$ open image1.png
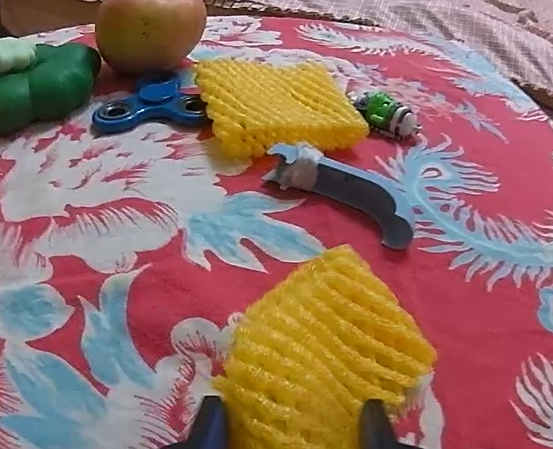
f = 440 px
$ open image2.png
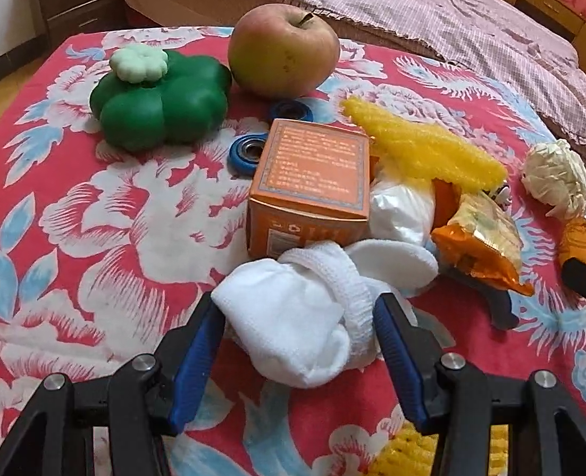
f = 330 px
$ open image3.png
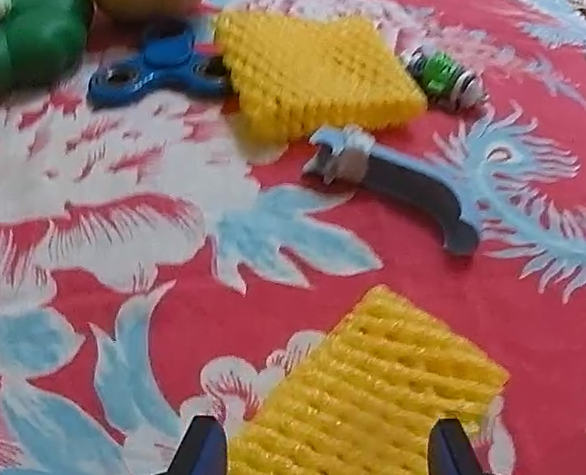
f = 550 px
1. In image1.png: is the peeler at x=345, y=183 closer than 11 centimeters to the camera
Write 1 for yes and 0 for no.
0
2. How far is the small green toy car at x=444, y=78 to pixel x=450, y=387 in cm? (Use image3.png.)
16 centimeters
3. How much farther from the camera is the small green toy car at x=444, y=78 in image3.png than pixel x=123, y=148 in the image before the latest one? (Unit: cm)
8 centimeters
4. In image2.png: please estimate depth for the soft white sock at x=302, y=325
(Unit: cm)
10 centimeters
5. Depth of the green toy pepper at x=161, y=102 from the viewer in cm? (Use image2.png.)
16 centimeters
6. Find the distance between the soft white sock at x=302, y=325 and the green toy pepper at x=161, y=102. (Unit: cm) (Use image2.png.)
14 centimeters
